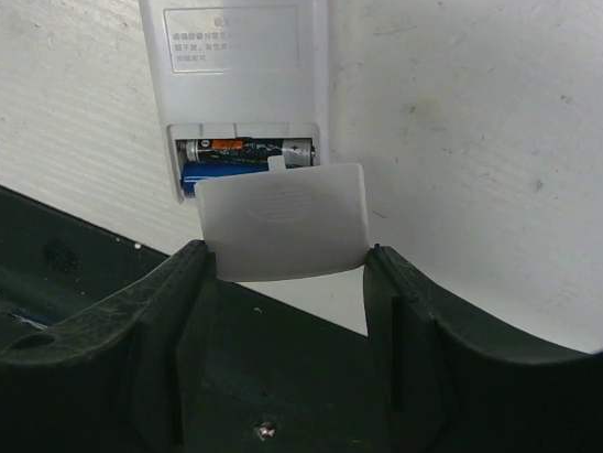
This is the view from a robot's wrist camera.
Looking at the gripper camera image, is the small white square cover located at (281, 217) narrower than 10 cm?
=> Yes
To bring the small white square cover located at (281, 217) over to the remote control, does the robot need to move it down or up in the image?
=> up
